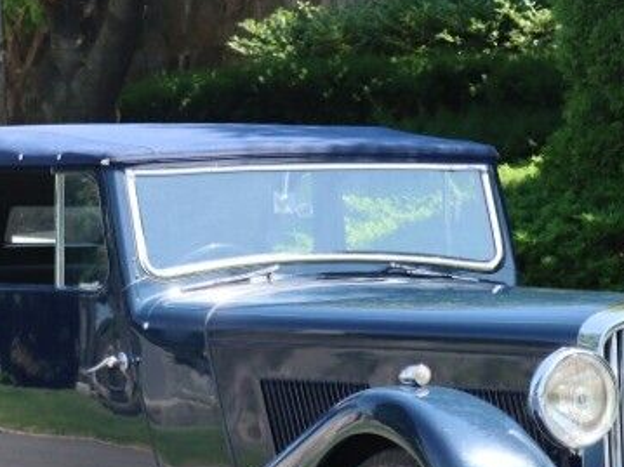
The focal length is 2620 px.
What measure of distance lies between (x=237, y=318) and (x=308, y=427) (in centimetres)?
49

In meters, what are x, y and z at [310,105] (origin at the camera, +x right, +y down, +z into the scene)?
(-0.01, -0.89, 18.10)

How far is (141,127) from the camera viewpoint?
876 cm

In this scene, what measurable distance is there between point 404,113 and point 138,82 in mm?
3348

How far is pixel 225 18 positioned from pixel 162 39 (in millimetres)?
717

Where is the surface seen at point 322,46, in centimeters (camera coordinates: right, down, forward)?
(8, -136, 1903)

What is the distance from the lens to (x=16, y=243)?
9.39m

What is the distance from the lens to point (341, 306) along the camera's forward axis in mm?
7644

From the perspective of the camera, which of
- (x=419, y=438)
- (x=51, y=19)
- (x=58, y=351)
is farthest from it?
(x=51, y=19)

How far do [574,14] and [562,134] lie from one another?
73 cm

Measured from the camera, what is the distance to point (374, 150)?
8.55 meters

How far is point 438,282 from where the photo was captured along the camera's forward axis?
833cm

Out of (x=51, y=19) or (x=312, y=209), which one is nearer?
(x=312, y=209)

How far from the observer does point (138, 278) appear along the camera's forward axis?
26.4 feet

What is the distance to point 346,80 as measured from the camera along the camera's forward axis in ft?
58.6

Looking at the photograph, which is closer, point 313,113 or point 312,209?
point 312,209

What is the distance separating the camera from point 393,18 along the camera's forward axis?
18.7m

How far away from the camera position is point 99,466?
804cm

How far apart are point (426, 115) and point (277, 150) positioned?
896 cm

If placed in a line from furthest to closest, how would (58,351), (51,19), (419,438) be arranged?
(51,19), (58,351), (419,438)

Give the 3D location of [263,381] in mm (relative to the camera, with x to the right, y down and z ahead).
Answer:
(-142, 432, 7654)

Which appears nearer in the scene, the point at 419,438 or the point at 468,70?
the point at 419,438

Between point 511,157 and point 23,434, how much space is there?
341 inches
